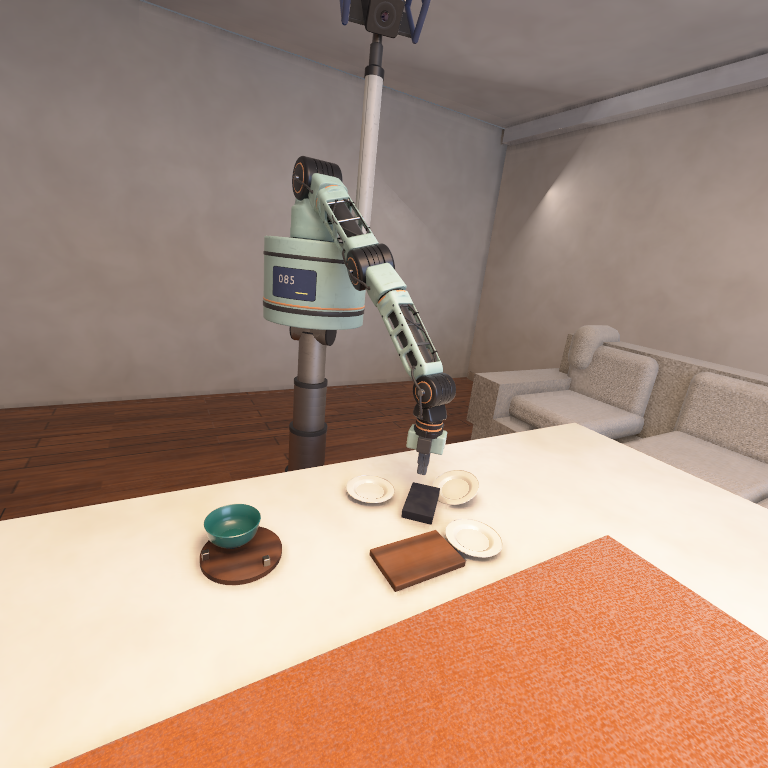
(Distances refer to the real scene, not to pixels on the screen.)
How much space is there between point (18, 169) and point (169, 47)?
1.264m

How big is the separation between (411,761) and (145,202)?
346.0cm

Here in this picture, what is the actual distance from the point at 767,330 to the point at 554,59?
224.8 cm

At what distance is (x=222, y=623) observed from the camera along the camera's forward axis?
1.988 ft

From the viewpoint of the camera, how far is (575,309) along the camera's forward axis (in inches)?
142.67

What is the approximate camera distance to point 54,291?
9.142 feet

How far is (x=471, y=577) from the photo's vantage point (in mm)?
749

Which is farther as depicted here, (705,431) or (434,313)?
(434,313)

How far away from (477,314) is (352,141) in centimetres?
228.6

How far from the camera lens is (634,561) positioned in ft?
2.691

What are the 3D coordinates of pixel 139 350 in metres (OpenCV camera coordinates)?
(-1.933, -0.265, 3.152)

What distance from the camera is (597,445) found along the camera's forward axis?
141.3cm

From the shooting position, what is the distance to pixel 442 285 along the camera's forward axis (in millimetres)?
4369

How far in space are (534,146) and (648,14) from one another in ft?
5.850

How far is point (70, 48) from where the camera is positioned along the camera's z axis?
2.459m

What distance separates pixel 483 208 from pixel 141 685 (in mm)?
4648

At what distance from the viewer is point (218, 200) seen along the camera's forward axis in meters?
3.093

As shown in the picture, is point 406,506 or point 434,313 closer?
point 406,506

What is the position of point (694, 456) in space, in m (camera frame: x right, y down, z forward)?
(1.416, 0.331, 1.819)

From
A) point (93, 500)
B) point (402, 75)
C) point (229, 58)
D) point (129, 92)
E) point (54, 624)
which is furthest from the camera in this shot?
point (402, 75)

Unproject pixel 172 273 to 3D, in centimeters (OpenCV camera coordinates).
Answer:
(-164.3, -85.8, 309.7)

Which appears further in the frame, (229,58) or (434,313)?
(434,313)

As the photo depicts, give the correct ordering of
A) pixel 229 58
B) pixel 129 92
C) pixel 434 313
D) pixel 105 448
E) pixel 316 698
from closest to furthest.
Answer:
pixel 316 698 → pixel 105 448 → pixel 129 92 → pixel 229 58 → pixel 434 313
